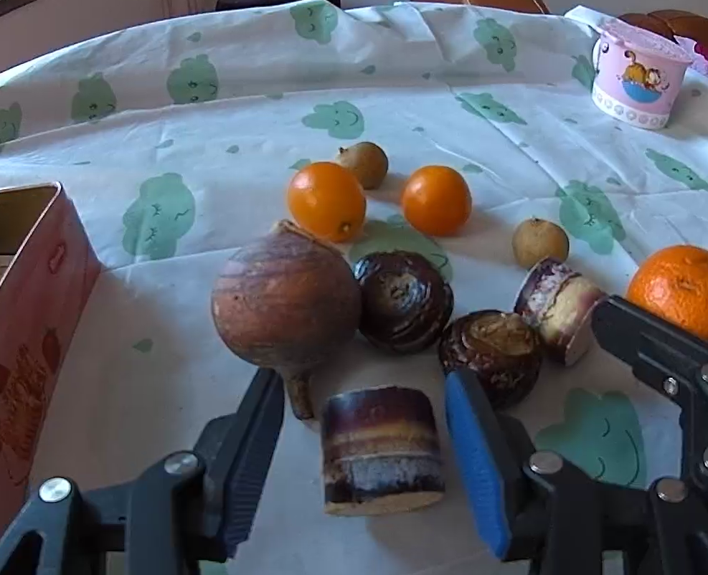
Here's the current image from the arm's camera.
Prompt: When you look at this photo, can you tell me which of the two, the surface at (x=505, y=46) or the surface at (x=698, y=272), is positioned farther away from the camera that took it?
Response: the surface at (x=505, y=46)

Prompt: how far away is the surface at (x=505, y=46) from the surface at (x=166, y=310)
In millimetres, please. A rough figure will do. Say it as you would aloud.
Response: three hundred eighty-three millimetres

Prompt: Looking at this photo, what's the depth of the surface at (x=221, y=218)? In millimetres, please. A rough figure will do. Say it as you would aloud.
Response: two hundred fourteen millimetres

Prompt: Of the surface at (x=162, y=214) and the surface at (x=166, y=310), which has the smaller depth?
Response: the surface at (x=166, y=310)

Prompt: Which of the surface at (x=646, y=11) and the surface at (x=151, y=362) is the camera farther from?
Response: the surface at (x=646, y=11)

